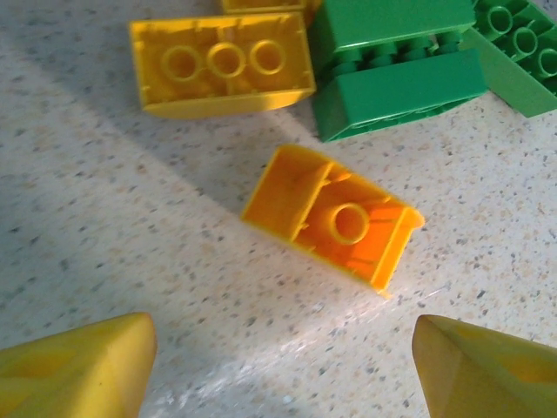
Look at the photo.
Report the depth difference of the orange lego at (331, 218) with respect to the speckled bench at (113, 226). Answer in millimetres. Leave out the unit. -22
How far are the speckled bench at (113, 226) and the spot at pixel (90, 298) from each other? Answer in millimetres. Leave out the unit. 29
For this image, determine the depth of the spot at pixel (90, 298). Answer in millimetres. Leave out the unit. 132
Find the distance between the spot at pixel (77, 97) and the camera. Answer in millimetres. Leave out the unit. 134
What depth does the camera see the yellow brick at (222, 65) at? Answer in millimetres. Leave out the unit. 126
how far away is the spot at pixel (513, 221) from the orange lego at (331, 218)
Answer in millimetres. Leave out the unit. 121
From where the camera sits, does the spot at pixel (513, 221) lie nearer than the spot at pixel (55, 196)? no
